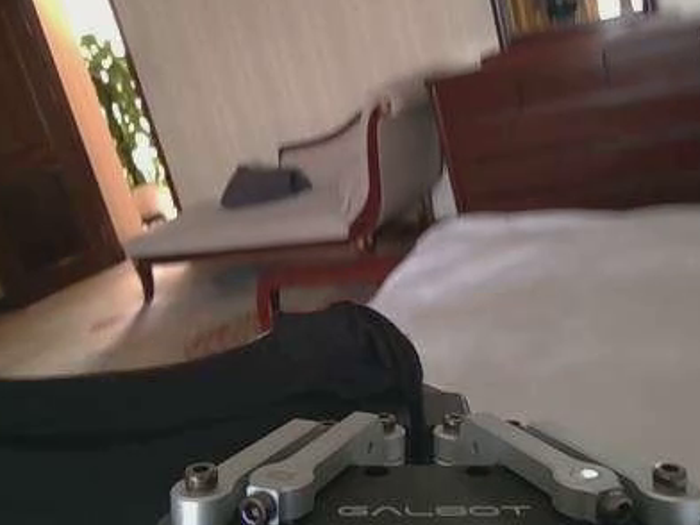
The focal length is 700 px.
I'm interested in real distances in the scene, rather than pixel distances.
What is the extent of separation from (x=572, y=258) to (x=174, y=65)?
3.591 meters

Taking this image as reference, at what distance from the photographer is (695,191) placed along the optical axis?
268.6 cm

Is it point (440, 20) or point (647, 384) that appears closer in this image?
point (647, 384)

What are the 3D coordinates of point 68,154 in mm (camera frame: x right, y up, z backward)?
(-1973, 762, -4960)

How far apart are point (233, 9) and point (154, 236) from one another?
4.435 ft

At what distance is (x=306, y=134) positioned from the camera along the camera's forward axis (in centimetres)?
401.6

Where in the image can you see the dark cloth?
(83, 490)

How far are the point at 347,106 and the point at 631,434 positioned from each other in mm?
3274

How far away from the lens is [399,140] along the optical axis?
3.118 meters

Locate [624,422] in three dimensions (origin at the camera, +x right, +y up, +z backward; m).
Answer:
(0.298, -0.174, -0.752)

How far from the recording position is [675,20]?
8.237 ft

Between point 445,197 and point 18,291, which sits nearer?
point 445,197

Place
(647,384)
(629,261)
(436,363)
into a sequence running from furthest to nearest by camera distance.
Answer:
1. (629,261)
2. (436,363)
3. (647,384)

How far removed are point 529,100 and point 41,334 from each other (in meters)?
2.947

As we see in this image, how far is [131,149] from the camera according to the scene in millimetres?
5067

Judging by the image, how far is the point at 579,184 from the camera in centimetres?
289.1

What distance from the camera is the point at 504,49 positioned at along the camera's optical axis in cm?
318.8

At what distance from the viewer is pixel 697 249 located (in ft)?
3.695
